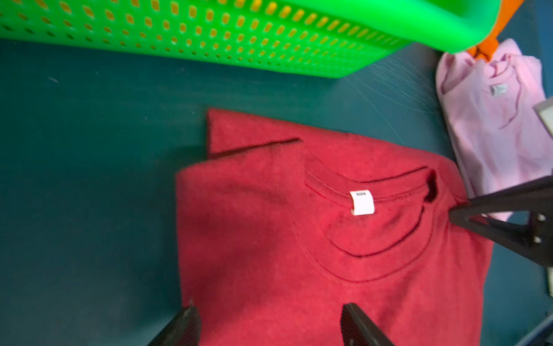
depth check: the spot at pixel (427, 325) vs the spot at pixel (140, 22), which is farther the spot at pixel (427, 325)
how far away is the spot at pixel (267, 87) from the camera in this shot approx. 0.164 m
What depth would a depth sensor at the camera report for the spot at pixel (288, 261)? approx. 0.140 m
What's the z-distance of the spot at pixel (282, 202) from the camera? approx. 0.144 m
